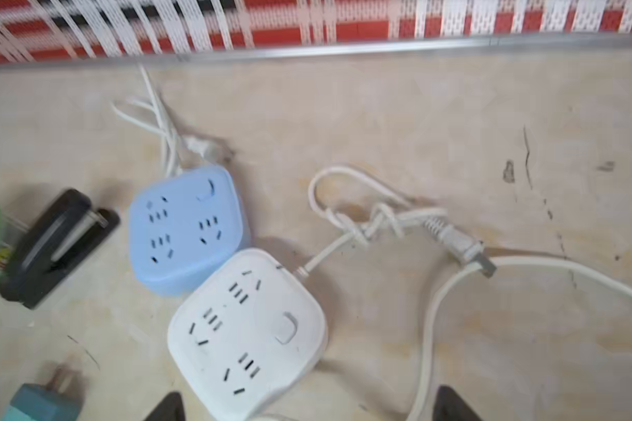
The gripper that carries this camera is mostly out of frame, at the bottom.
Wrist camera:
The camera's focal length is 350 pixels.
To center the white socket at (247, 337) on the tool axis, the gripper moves 38mm left and 94mm down.
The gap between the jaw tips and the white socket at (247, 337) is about 157mm.
